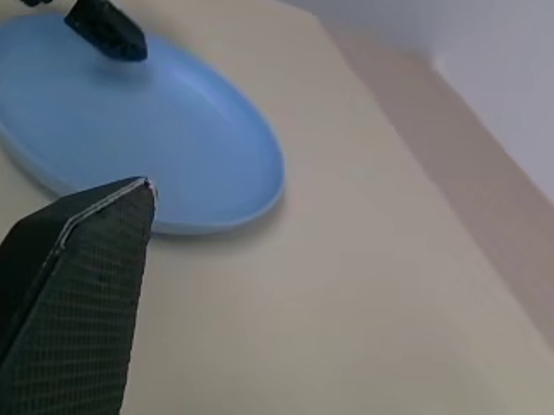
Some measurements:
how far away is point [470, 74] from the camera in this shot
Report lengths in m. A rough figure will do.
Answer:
About 0.79 m
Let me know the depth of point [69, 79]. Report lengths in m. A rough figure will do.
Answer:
About 0.42 m
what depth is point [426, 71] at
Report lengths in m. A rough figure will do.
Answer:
About 0.83 m
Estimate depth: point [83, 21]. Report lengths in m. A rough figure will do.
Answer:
About 0.41 m
